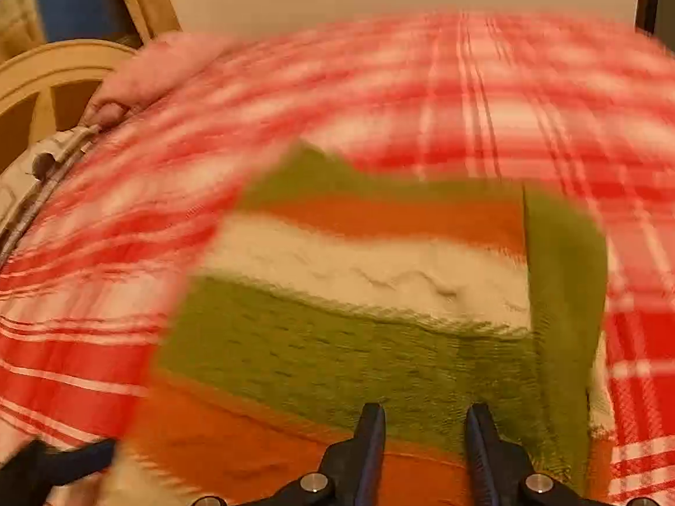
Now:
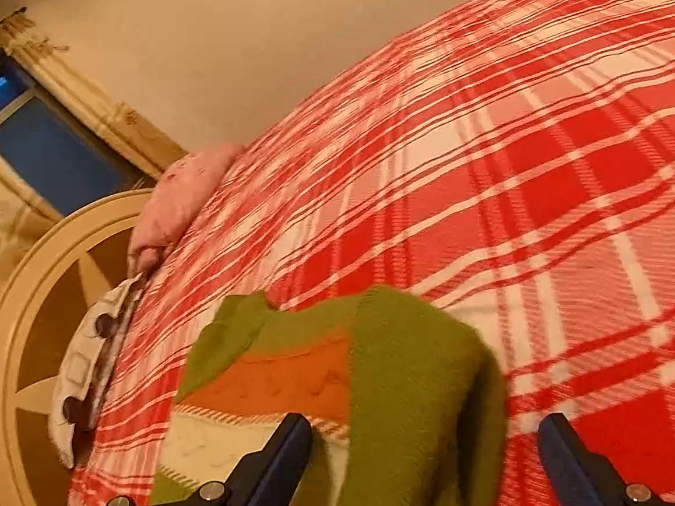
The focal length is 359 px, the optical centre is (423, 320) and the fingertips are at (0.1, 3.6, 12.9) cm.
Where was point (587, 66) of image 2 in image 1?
[632, 121]
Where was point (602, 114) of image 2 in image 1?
[641, 155]
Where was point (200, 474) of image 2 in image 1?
[292, 279]
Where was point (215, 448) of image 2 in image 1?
[318, 258]
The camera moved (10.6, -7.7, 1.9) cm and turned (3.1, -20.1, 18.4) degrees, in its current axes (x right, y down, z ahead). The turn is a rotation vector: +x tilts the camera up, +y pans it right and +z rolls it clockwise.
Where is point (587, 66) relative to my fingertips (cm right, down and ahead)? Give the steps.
Match in image 1: (632, 121)
Lens distortion: too large to triangulate
Estimated depth ≈ 19.7 cm
Right of the camera ≈ 12.3 cm
Down from the camera ≈ -19.0 cm
From the fingertips = (right, down, depth) − fingertips = (12.3, -19.0, 19.7) − (0.1, 3.6, 12.9) = (12.2, -22.6, 6.8) cm
Is that point where the fingertips would close? no
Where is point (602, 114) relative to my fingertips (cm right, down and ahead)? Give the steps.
Match in image 1: (641, 155)
Lens distortion: too large to triangulate
Estimated depth ≈ 16.4 cm
Right of the camera ≈ 10.4 cm
Down from the camera ≈ -12.0 cm
From the fingertips = (right, down, depth) − fingertips = (10.4, -12.0, 16.4) − (0.1, 3.6, 12.9) = (10.3, -15.6, 3.5) cm
Is that point where the fingertips would close? no
